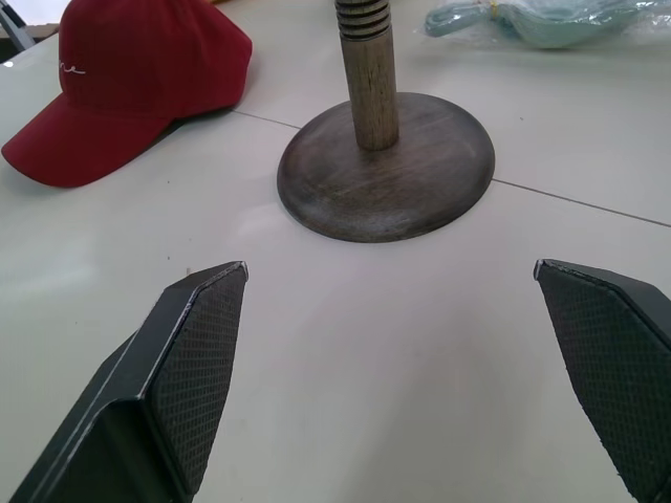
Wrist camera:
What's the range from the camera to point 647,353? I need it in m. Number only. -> 0.065
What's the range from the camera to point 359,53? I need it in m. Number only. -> 0.238
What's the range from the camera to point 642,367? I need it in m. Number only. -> 0.066
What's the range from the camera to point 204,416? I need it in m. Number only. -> 0.072
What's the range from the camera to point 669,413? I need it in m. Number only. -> 0.061
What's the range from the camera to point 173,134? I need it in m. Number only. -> 0.417
